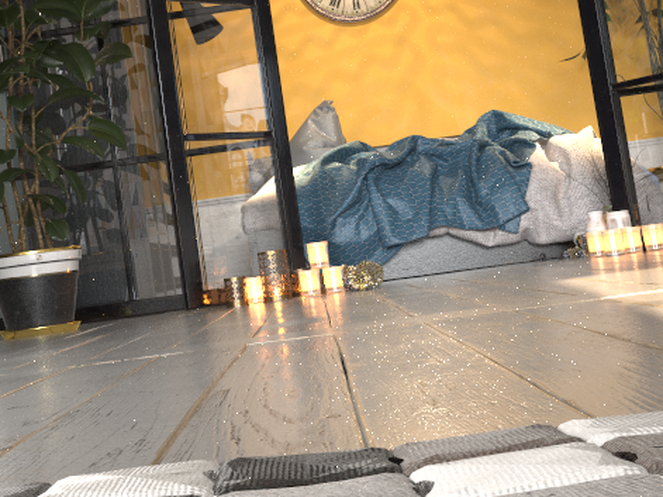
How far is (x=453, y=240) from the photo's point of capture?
5607mm

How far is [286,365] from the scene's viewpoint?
5.50 ft

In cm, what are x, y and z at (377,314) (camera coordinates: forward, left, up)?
(271, -10, -14)

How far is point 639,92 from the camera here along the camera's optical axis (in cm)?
500

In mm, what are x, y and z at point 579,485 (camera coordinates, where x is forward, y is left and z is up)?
(548, -103, -99)

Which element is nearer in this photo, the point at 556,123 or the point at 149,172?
the point at 149,172

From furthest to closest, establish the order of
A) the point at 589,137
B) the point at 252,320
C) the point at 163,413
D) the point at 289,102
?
the point at 289,102 → the point at 589,137 → the point at 252,320 → the point at 163,413

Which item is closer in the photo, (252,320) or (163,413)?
(163,413)

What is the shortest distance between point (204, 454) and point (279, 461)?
0.78ft

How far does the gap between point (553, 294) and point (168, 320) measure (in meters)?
1.86

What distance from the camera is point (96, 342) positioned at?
316 centimetres

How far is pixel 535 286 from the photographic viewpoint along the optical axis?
3.11m

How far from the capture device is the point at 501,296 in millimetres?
2820

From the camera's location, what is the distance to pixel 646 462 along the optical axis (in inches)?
22.9

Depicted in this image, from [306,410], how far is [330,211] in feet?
14.2

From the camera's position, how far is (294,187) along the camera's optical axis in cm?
509

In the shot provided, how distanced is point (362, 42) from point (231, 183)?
124 inches

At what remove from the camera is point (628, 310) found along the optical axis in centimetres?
189

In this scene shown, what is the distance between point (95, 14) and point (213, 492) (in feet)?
14.3

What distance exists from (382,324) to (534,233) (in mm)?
3271

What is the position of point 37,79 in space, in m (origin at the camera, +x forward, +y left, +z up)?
(4.47, 1.08, 0.62)

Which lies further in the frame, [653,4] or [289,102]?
[289,102]

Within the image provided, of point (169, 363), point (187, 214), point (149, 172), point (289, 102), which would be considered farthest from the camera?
point (289, 102)
